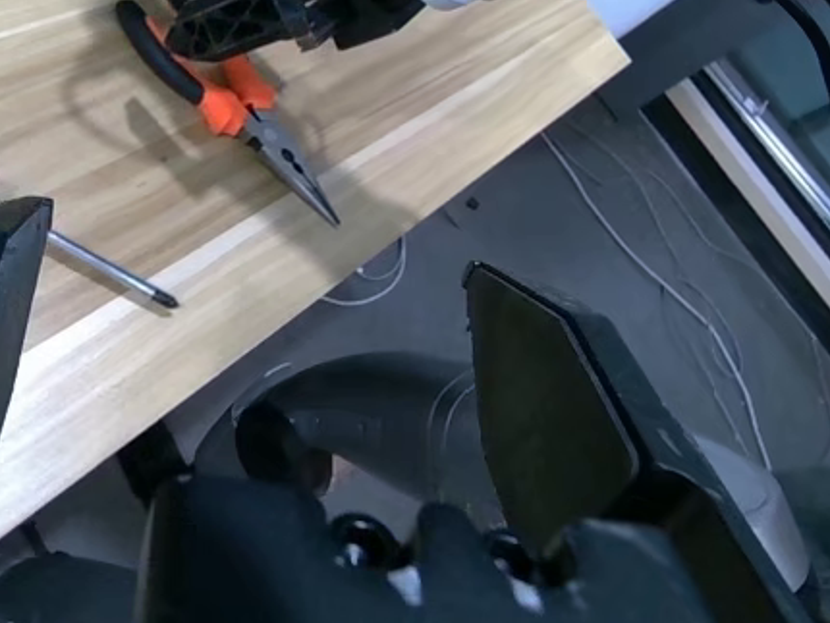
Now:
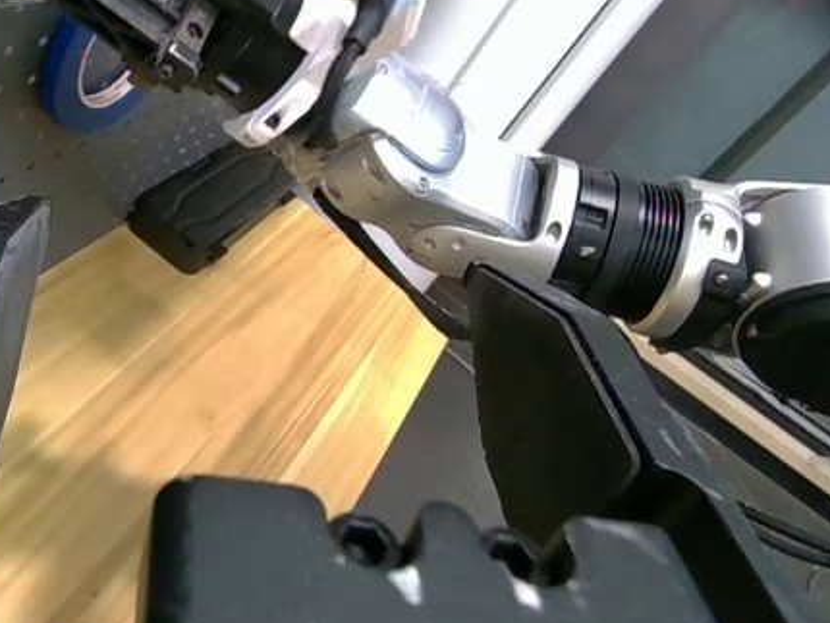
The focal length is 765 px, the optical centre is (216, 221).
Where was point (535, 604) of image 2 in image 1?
on the gripper
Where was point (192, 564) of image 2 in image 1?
on the gripper
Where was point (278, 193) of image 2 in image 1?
out of view
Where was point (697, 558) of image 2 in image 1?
on the gripper
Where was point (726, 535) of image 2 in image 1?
on the gripper
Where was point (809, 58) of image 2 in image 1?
out of view
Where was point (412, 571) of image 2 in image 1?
on the gripper
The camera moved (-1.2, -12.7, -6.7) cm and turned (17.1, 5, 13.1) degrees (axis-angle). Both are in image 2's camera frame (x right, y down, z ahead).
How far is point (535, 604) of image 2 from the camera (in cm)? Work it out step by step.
In image 1: it moves with the camera, so can't triangulate
Depth by eye ≈ 5.8 cm
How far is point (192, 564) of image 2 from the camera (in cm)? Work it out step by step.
In image 1: it moves with the camera, so can't triangulate
Depth by eye ≈ 5.7 cm
